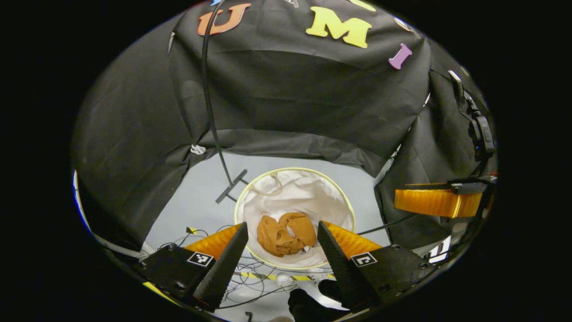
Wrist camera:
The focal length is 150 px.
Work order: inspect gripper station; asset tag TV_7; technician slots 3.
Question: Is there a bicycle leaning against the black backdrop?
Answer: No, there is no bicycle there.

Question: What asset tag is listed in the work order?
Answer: TV_7

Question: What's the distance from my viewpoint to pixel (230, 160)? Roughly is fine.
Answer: Approximately 107 cm.

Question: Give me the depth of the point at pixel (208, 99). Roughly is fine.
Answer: Approximately 42 cm.

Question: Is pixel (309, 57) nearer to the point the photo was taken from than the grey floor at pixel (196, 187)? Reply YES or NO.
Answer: YES.

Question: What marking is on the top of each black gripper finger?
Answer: A black and white square tag

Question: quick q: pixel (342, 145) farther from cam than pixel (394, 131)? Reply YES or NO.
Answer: YES.

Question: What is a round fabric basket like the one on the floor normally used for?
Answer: It is normally used for holding laundry or storing household items.

